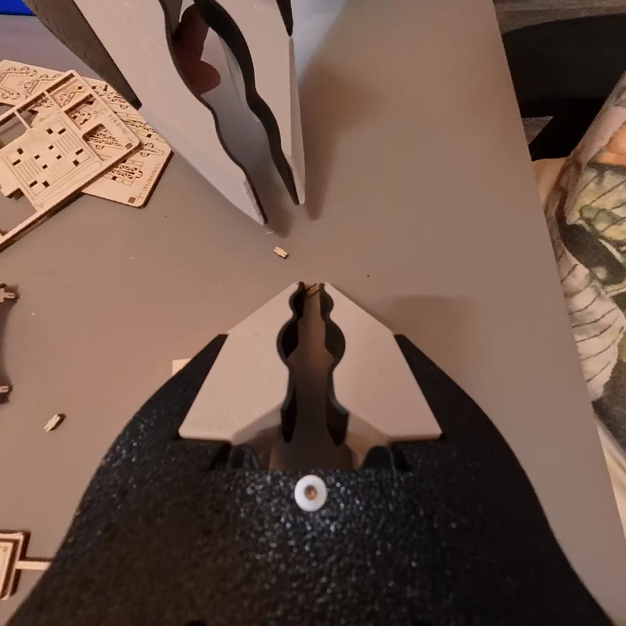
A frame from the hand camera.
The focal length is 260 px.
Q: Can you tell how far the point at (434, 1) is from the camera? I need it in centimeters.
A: 20.8
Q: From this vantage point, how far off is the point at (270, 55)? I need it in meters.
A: 0.108
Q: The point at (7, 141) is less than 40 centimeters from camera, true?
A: Yes.
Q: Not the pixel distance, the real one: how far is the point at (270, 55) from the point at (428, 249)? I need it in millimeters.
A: 121
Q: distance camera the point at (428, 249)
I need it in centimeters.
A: 15.8
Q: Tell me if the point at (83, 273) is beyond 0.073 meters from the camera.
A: Yes.
